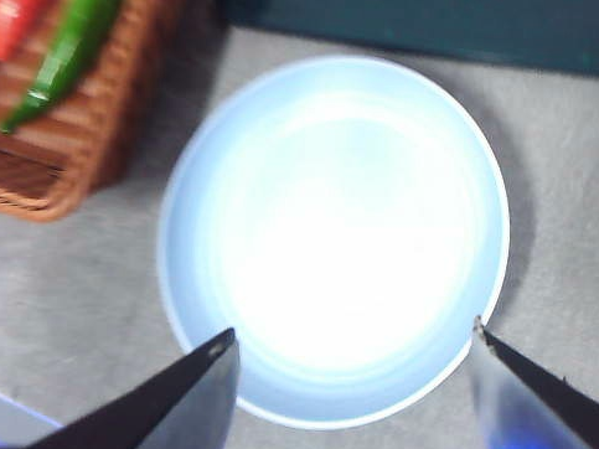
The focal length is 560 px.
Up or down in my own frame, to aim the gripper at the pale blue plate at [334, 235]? down
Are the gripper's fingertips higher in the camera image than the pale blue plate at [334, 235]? no
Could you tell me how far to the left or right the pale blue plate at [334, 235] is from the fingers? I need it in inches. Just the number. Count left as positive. +0.4
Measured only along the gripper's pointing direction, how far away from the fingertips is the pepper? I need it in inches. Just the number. 10.2
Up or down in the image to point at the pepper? up
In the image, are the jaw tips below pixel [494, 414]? no
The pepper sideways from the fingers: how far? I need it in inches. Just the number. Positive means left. +6.8
